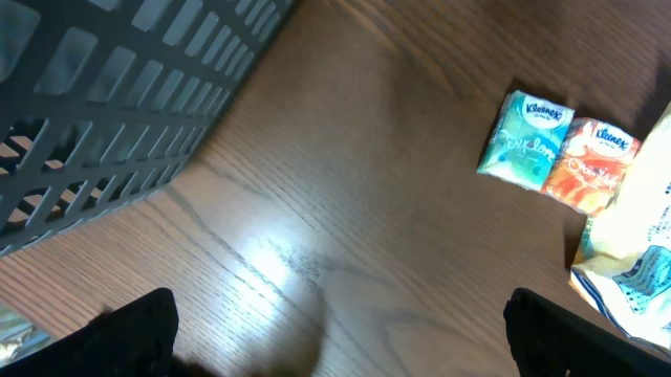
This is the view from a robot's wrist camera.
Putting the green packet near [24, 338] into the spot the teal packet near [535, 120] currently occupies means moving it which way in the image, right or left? right
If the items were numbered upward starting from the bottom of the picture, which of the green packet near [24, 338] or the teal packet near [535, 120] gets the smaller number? the green packet
